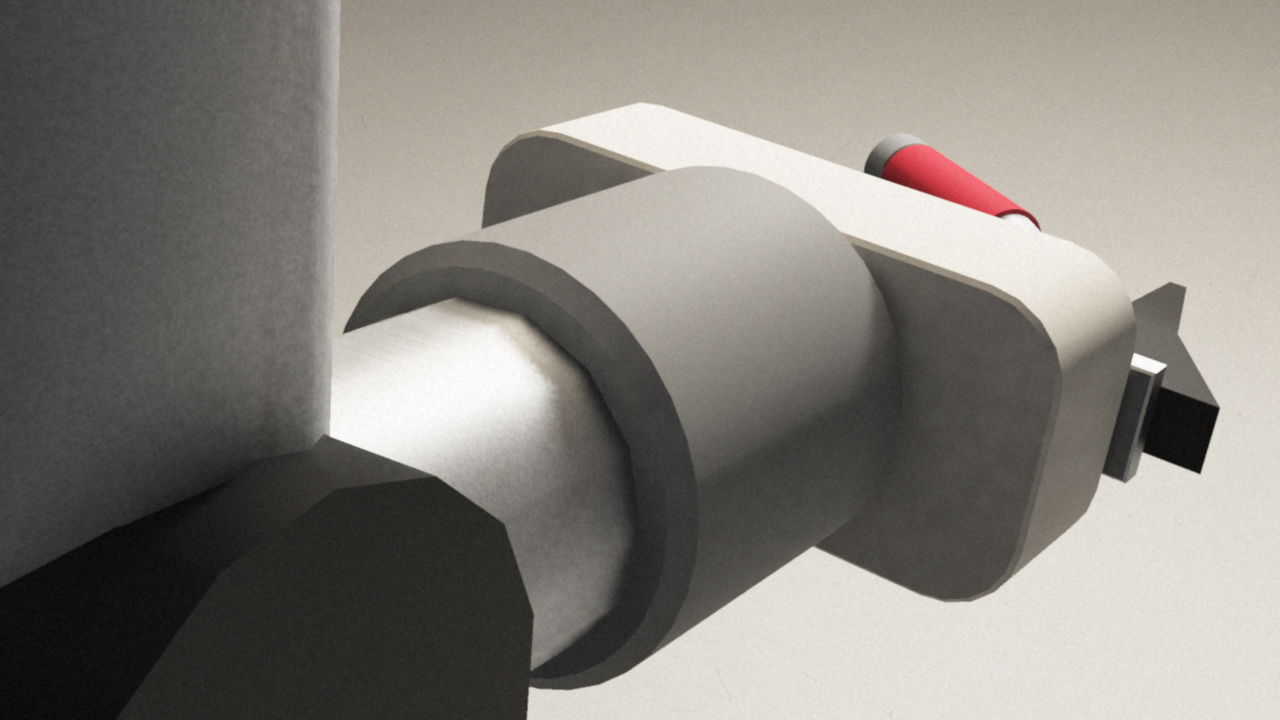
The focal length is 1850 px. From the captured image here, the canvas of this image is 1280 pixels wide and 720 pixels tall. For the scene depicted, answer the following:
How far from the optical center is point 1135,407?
0.305 m

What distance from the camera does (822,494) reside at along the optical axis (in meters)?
0.274

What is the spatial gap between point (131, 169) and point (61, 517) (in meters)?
0.033

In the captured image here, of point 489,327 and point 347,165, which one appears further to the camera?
point 347,165

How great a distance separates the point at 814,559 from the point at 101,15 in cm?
74.9

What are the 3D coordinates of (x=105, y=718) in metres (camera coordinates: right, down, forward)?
(-0.046, 0.031, 0.158)

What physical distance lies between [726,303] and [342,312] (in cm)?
88.0

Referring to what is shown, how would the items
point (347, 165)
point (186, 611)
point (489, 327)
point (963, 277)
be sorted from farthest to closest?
point (347, 165) → point (963, 277) → point (489, 327) → point (186, 611)

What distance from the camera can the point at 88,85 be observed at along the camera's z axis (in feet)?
0.511

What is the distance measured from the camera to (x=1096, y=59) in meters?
1.413

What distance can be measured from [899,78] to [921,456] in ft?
3.733

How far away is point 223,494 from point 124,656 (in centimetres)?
1.9

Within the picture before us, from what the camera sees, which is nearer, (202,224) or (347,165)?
(202,224)

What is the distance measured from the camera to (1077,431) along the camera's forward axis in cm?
29.0

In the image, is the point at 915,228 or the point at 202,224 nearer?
the point at 202,224

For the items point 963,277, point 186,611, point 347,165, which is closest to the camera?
point 186,611

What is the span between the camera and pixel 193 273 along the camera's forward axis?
0.546ft

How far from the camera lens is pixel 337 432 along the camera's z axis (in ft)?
0.697

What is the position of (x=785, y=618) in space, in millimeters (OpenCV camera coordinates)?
(66, 118, 844)

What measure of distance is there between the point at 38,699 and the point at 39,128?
5.0 centimetres

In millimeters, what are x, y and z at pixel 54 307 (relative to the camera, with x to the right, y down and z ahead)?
(-51, -5, 162)

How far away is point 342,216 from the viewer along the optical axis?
1.232 meters

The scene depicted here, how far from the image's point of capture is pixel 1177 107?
132.7cm
